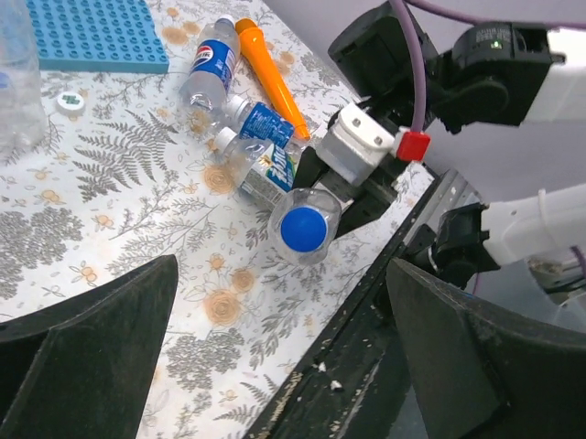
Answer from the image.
If I drag the labelled bottle at (204, 91) straight away from the blue cap at (304, 226), which way does it move in the image, right or left? Answer: left
From the camera's view, would pushing the blue cap at (304, 226) on its left side make it slide toward the labelled bottle at (204, 91)? Answer: no
Using a depth slice that isolates whichever of the blue cap at (304, 226) and the labelled bottle at (204, 91) is nearer, would the slice exclude the labelled bottle at (204, 91)? Answer: yes
If this photo were flipped upside down, would the blue cap at (304, 226) appear above the blue-and-white bottle label at (214, 57)? Answer: yes
When painting this scene from back to front, would the blue cap at (304, 226) be painted after the labelled bottle at (204, 91)? Answer: yes
A scanner reads this picture one horizontal line at a time, beginning with the top line. Which of the blue cap at (304, 226) or the blue-and-white bottle label at (214, 57) does it reach first? Answer: the blue-and-white bottle label
